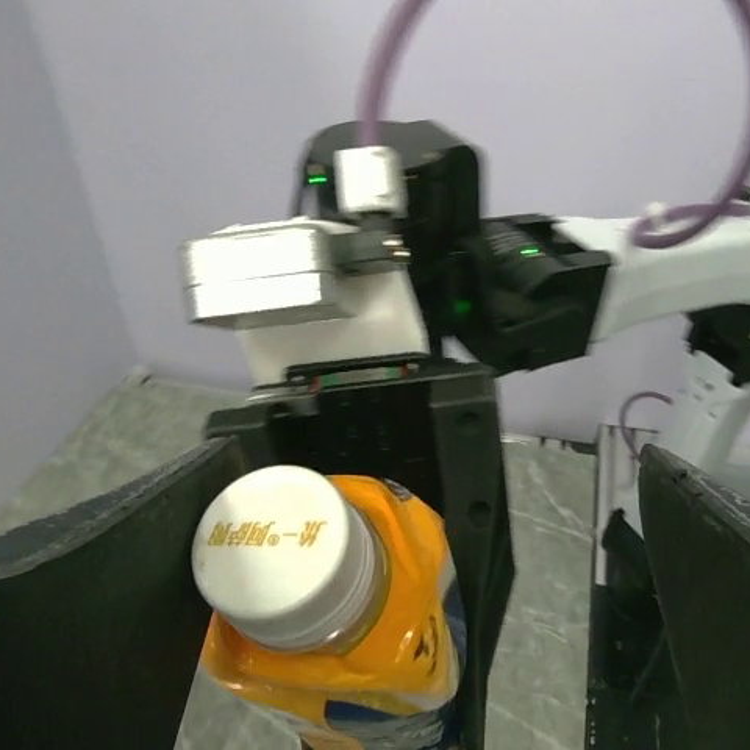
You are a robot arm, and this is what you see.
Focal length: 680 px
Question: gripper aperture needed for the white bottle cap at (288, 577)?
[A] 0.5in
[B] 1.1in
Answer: [B]

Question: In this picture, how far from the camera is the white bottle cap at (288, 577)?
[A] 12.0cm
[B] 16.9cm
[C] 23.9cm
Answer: [A]

